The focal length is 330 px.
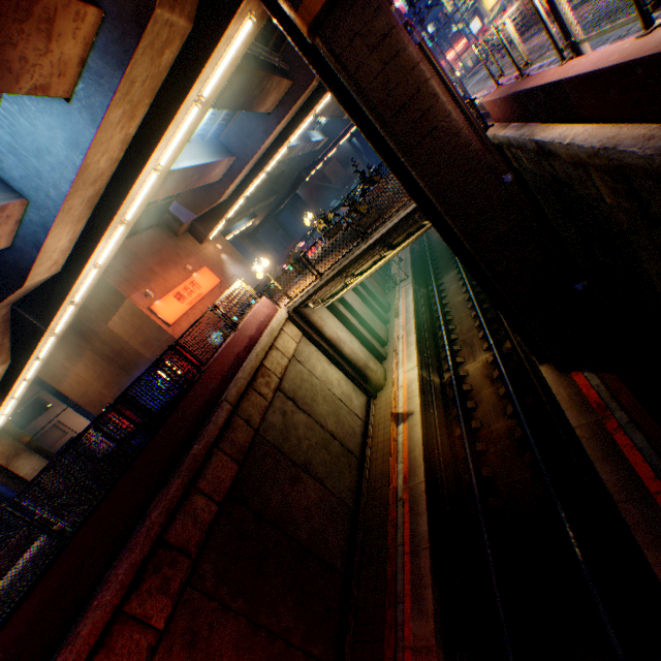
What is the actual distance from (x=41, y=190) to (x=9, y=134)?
52.2 inches

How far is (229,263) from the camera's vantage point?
2755 centimetres

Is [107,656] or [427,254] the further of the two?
[427,254]

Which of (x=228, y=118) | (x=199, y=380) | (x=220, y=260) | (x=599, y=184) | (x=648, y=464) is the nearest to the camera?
(x=599, y=184)

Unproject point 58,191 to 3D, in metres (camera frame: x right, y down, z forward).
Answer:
(-7.34, -3.75, 8.91)

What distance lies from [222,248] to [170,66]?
20514mm

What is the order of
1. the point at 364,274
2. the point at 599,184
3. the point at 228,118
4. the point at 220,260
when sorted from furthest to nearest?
the point at 220,260 > the point at 228,118 > the point at 364,274 > the point at 599,184

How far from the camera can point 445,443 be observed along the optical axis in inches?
494

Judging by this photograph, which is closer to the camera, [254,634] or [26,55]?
[26,55]

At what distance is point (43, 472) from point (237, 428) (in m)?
4.33

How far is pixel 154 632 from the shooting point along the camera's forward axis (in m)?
6.04

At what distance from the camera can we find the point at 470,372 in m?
14.5

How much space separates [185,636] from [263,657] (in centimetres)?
193

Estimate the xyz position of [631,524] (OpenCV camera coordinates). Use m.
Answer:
(5.82, 3.74, 6.39)

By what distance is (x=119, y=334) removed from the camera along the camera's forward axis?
20453 millimetres

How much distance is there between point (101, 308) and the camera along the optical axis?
64.3 feet

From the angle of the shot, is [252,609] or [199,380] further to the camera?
[199,380]

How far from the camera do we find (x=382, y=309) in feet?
74.6

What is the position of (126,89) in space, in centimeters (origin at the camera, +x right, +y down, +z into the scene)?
(-466, -551, 755)

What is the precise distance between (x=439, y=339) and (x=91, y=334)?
21.3 m

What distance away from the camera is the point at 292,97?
1869cm

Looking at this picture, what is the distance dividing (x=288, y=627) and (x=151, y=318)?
16797mm

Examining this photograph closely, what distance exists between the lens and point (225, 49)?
812 centimetres
